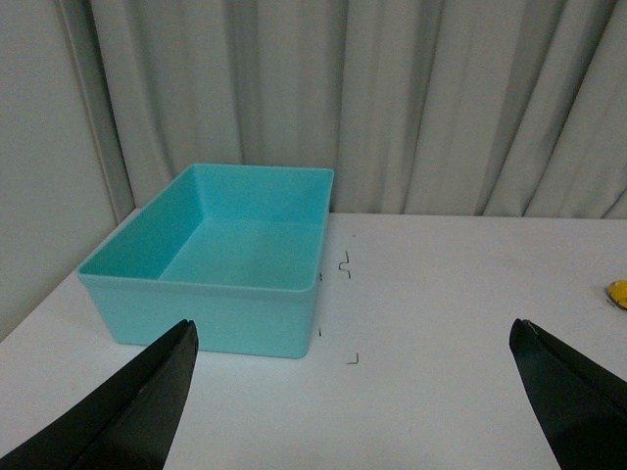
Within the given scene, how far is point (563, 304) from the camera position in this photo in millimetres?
511

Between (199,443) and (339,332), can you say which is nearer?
(199,443)

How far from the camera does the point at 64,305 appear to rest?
49.3 cm

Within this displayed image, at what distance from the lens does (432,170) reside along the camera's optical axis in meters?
0.615

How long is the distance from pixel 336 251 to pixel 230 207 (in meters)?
0.190

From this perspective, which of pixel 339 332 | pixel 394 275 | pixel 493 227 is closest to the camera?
pixel 339 332

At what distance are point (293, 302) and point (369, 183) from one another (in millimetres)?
339

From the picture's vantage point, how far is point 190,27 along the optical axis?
0.520 meters

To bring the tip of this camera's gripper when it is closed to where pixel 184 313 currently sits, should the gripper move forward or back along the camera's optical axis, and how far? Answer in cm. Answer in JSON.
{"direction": "forward", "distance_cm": 27.8}

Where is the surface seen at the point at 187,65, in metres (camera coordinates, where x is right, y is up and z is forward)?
(-0.178, 0.249, 0.551)

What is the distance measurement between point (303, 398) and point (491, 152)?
0.465 m

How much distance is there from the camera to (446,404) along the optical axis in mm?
375

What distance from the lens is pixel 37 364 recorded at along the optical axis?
0.413 metres

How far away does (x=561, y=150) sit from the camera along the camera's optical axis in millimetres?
589

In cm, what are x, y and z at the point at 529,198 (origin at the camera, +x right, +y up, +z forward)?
(36.2, 7.1, 65.0)

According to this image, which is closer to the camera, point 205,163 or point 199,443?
point 199,443

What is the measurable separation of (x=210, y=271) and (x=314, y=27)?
14.19 inches

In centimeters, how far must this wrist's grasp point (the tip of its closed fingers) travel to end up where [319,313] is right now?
38.6

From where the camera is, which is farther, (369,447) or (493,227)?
(493,227)

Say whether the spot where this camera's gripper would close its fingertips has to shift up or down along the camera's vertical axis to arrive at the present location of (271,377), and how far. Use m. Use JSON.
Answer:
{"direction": "down", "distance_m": 0.119}

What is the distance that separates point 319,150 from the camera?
0.610 metres

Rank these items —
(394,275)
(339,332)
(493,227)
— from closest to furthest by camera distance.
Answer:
(339,332), (394,275), (493,227)

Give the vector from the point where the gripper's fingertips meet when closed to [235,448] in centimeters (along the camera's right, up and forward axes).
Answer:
(-7.6, -15.8, 23.3)

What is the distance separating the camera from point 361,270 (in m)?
0.562

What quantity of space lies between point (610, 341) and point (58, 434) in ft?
1.848

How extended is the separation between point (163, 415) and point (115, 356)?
39.6 centimetres

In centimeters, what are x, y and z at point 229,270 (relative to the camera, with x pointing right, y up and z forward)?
(-11.8, -4.2, 55.2)
